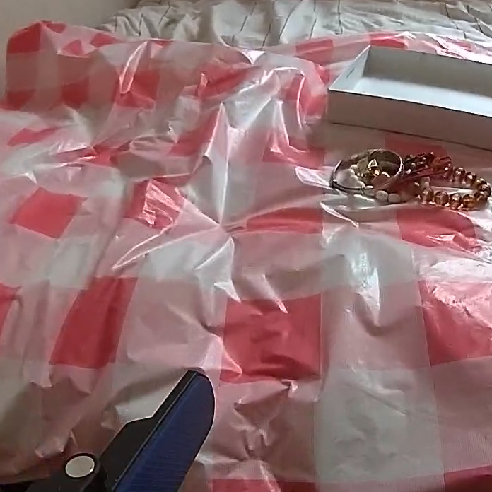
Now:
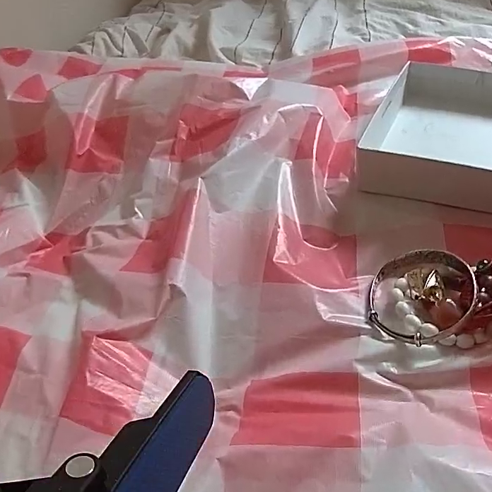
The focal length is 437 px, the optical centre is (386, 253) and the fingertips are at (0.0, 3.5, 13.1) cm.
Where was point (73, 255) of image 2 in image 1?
[119, 154]
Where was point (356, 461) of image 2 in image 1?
[318, 240]
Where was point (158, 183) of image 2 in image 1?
[186, 111]
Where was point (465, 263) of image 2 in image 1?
[397, 155]
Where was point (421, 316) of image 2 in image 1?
[365, 182]
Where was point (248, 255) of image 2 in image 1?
[252, 149]
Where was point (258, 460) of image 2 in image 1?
[256, 239]
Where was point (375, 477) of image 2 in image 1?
[330, 246]
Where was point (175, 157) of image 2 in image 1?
[198, 97]
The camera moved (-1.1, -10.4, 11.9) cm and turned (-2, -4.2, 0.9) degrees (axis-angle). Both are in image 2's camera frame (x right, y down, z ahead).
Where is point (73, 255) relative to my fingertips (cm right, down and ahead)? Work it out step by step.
In image 1: (119, 154)
Lens distortion: too large to triangulate
Depth by eye ≈ 25.1 cm
Right of the camera ≈ -22.2 cm
Down from the camera ≈ 0.2 cm
From the fingertips = (right, down, depth) − fingertips = (-22.2, 0.2, 25.1) − (0.0, 3.5, 13.1) = (-22.2, -3.3, 12.0) cm
Would the fingertips close on that exact spot? no
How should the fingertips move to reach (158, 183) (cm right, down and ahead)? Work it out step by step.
In image 1: (186, 111)
Lens distortion: too large to triangulate
Depth by eye ≈ 28.7 cm
Right of the camera ≈ -16.7 cm
Down from the camera ≈ -5.1 cm
From the fingertips = (right, down, depth) − fingertips = (-16.7, -5.1, 28.7) − (0.0, 3.5, 13.1) = (-16.7, -8.6, 15.6) cm
Would the fingertips close on that exact spot? no
